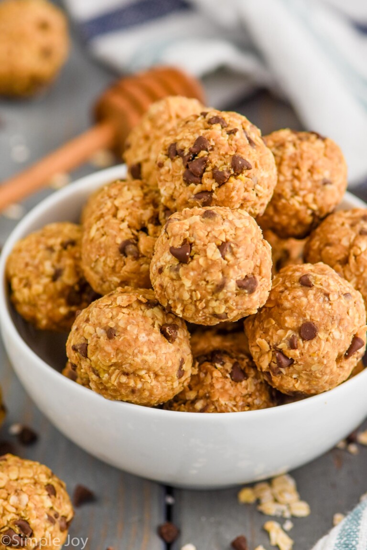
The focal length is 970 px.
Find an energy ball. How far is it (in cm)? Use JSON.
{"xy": [130, 348], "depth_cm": 27.8}
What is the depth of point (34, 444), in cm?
34.6
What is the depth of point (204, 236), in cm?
27.4
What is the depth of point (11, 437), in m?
0.348
